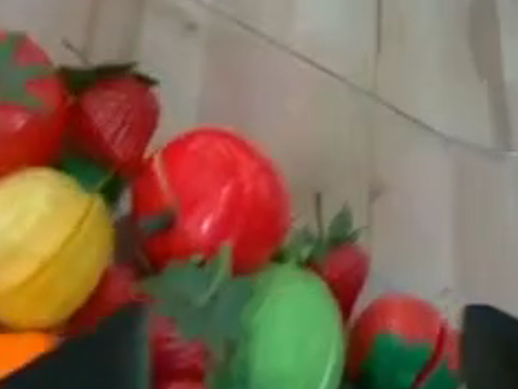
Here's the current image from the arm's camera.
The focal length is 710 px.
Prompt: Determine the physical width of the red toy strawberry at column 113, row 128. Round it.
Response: 3 centimetres

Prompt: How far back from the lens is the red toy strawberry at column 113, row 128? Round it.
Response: 26 centimetres

